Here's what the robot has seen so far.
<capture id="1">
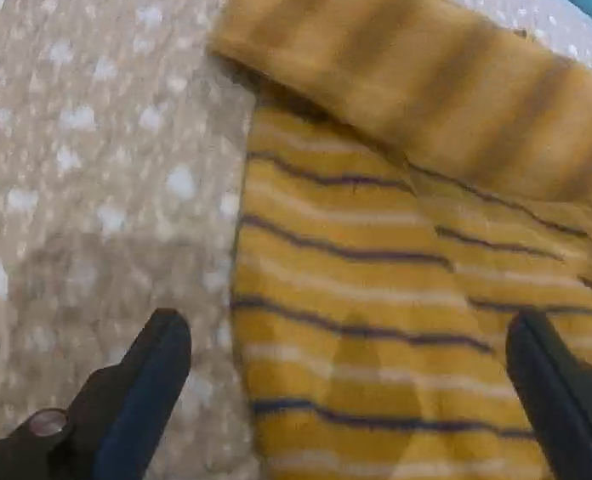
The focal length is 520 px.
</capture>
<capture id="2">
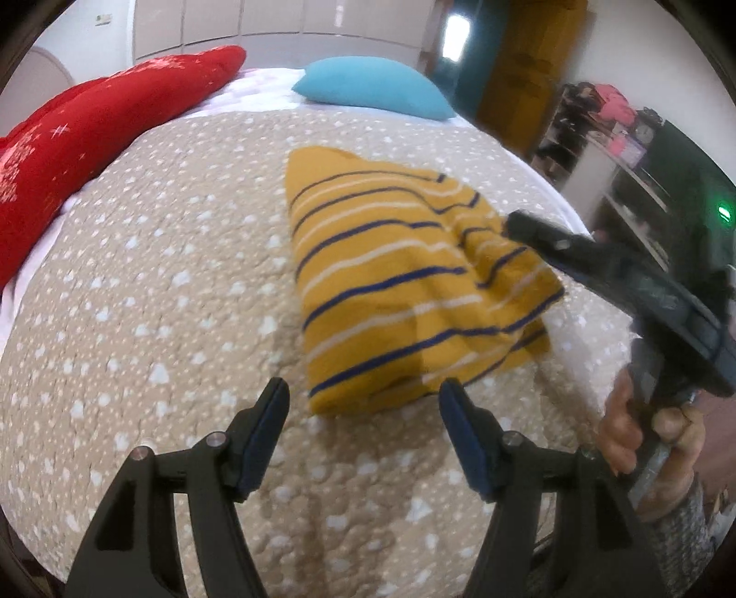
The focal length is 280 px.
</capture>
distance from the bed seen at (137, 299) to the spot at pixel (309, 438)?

19.7 cm

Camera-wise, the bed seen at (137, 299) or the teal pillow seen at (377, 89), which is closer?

The bed

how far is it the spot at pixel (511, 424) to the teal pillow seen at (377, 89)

76.4 cm

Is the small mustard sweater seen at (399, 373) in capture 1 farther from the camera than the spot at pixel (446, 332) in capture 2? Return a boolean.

True

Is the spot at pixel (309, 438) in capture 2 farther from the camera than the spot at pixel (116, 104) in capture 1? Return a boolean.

False

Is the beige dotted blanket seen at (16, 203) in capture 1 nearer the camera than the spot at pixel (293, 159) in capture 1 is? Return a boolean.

True

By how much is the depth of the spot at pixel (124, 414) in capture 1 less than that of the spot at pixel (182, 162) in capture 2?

25.6 cm

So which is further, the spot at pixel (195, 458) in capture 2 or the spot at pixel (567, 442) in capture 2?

The spot at pixel (567, 442) in capture 2

